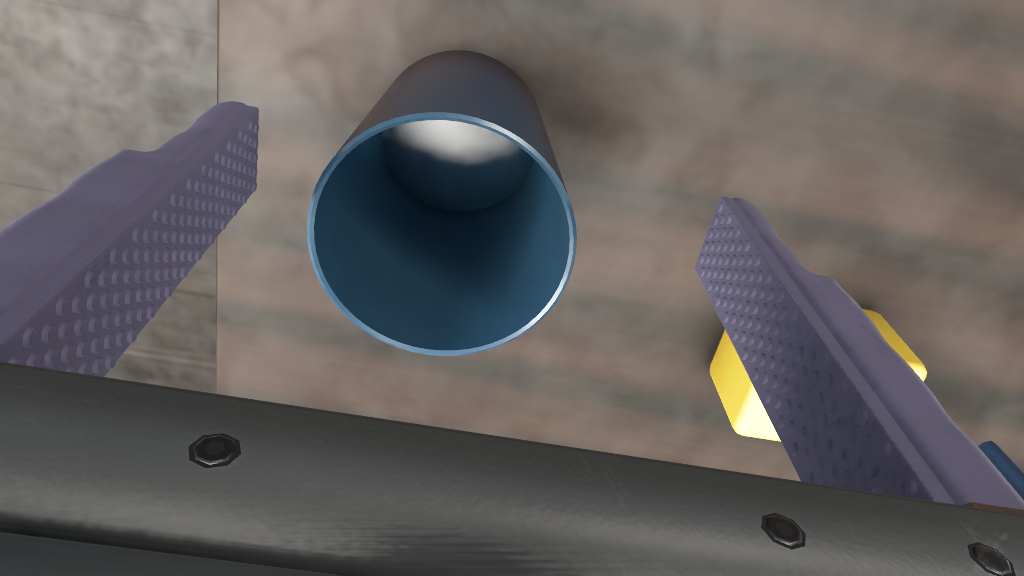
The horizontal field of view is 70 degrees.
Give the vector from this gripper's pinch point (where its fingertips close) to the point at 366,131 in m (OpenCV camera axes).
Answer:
(-0.032, -0.014, -0.017)

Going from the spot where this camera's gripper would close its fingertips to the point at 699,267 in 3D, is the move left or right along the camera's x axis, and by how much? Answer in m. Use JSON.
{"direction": "right", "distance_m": 0.062}

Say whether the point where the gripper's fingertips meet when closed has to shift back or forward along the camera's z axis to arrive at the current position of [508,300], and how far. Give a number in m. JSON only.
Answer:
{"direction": "forward", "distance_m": 0.031}

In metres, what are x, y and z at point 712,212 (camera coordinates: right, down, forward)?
(0.087, -0.033, 0.316)

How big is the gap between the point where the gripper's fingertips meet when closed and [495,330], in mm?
45

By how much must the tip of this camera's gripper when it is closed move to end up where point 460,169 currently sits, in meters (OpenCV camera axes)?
(-0.015, -0.021, 0.089)

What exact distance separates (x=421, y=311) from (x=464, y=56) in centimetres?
9.7

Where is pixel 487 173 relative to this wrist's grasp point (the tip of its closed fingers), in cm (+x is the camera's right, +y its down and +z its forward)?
(-0.4, -1.9, 9.0)

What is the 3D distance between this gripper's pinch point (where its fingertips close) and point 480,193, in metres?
0.095

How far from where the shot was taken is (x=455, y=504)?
0.071 metres

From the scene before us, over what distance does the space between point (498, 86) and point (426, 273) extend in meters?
0.070

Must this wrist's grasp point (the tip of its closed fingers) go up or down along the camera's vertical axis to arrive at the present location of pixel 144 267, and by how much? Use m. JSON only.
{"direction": "down", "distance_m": 0.023}

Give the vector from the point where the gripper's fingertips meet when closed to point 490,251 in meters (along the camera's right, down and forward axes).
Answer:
(-0.002, 0.014, 0.064)

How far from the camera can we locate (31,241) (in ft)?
0.376

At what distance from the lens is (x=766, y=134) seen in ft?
0.982

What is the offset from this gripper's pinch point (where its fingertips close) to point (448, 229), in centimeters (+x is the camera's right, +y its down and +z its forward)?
(-1.9, 0.4, 8.4)

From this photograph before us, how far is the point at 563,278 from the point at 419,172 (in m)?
0.109

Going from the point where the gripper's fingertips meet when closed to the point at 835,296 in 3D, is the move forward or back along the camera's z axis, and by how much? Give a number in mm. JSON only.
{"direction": "back", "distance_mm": 47}

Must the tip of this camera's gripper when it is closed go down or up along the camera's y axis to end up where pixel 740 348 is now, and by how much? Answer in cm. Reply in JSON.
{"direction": "down", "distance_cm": 4.2}

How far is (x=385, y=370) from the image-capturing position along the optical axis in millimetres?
355
